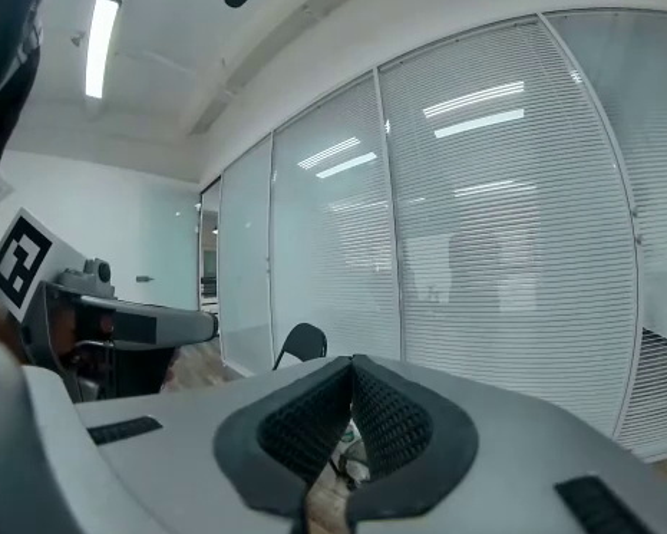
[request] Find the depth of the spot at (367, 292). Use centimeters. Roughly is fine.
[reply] 121 centimeters.
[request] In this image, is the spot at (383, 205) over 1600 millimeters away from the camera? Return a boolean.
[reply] False
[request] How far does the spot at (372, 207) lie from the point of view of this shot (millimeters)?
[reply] Roughly 1179 millimeters.
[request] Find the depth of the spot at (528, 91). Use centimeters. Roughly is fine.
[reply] 59 centimeters or so.
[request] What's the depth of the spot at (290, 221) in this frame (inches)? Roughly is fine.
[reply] 65 inches from the camera.
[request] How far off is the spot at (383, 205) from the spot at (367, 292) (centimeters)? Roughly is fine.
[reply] About 49 centimeters.
